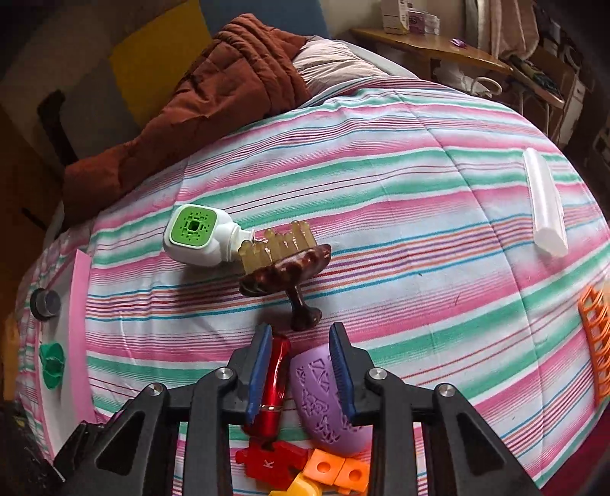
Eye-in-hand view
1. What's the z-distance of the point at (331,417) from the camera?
10.7 cm
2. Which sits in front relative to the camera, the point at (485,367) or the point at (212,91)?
the point at (485,367)
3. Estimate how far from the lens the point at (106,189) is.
26.1 cm
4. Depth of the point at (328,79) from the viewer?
30.8 cm
